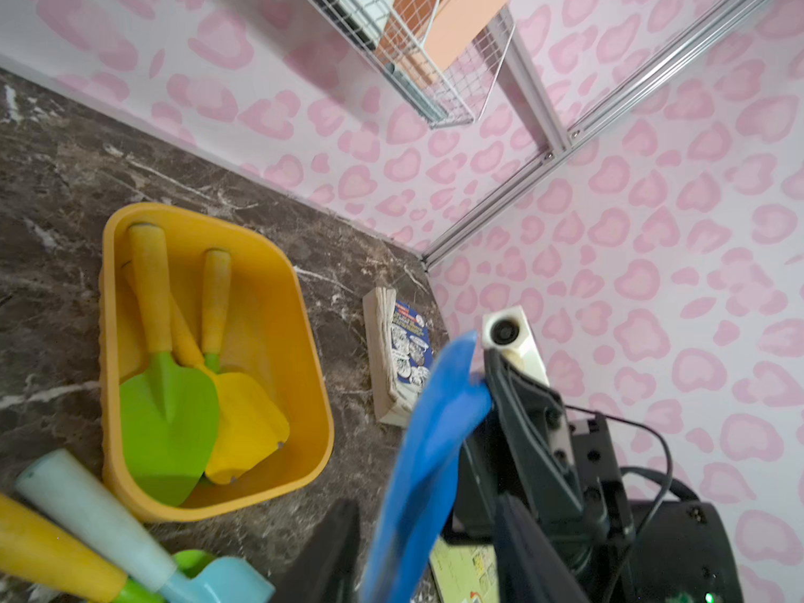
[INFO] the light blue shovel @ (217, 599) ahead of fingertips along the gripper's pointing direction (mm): 75
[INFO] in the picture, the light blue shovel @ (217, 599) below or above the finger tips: below
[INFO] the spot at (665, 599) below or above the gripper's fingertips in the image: below
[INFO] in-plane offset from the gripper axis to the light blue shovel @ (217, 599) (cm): left 14.6; down 19.0
